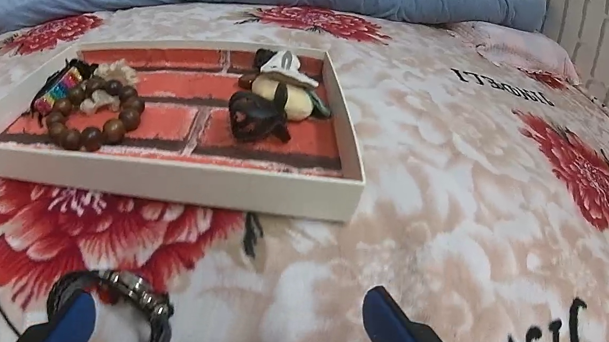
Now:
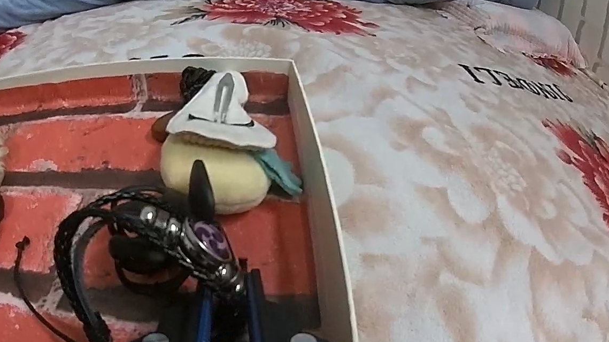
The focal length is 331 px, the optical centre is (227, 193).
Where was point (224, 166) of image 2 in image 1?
[291, 92]
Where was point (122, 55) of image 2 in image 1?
[202, 40]
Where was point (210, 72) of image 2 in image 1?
[275, 52]
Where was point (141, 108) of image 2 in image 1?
[226, 71]
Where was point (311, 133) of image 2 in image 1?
[338, 89]
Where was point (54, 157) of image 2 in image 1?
[172, 90]
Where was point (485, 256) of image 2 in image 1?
[440, 158]
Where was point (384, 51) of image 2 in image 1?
[392, 55]
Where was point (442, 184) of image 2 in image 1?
[415, 123]
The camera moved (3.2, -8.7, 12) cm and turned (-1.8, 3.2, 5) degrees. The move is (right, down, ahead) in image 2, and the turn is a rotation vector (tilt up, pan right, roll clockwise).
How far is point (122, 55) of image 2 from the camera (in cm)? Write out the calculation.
Match in image 1: (202, 40)
Lens distortion: too large to triangulate
Depth by eye: about 32.4 cm
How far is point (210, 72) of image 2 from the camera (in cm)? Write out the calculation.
Match in image 1: (275, 52)
Lens distortion: too large to triangulate
Depth by eye: about 22.5 cm
